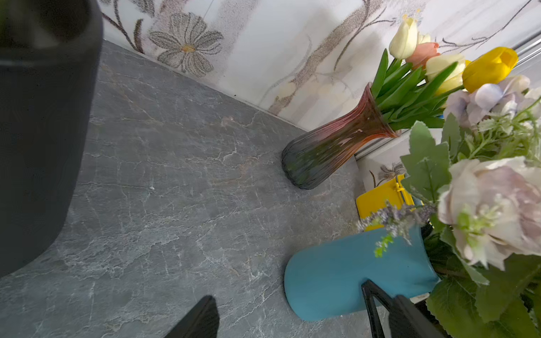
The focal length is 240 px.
Question: Please tell me the depth of the vase @ [323, 280] as seen from the camera. Answer in inches. Roughly is fine.
Answer: 12 in

Question: Range to the point at [312, 272], in inches? Roughly is fine.
Answer: 12 in

Question: Is the point at [202, 193] less than 30 in away from where the picture was taken?
Answer: yes

Question: Which is the more faraway one, the point at [172, 161] or the point at [268, 10]?
Answer: the point at [268, 10]

